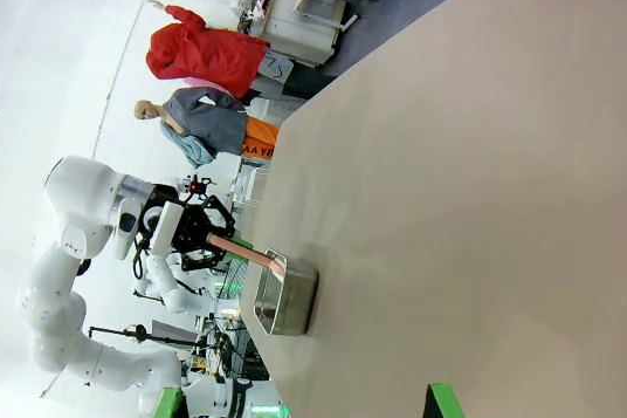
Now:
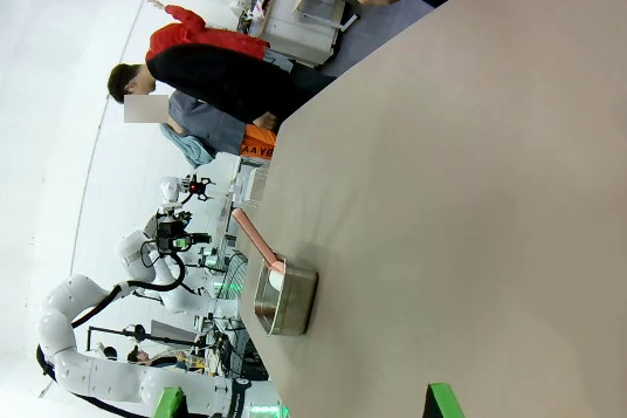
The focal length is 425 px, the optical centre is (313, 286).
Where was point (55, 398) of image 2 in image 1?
[57, 399]
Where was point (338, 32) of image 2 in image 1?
[339, 31]
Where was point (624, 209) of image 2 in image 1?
[624, 207]
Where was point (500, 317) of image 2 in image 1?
[500, 317]
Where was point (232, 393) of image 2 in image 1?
[232, 393]
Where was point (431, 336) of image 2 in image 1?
[431, 336]
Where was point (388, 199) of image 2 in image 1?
[389, 199]
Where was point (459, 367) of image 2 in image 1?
[459, 366]
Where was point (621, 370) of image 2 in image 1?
[622, 369]
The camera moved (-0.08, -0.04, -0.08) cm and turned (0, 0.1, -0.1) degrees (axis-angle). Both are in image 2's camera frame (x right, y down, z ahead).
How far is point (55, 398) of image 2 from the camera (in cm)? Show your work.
Same point in image 1: (57, 399)
Lens distortion: too large to triangulate
Depth by eye: about 399.8 cm
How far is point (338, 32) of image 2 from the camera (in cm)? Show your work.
Same point in image 1: (339, 31)
Lens distortion: too large to triangulate
Depth by eye: about 342.5 cm
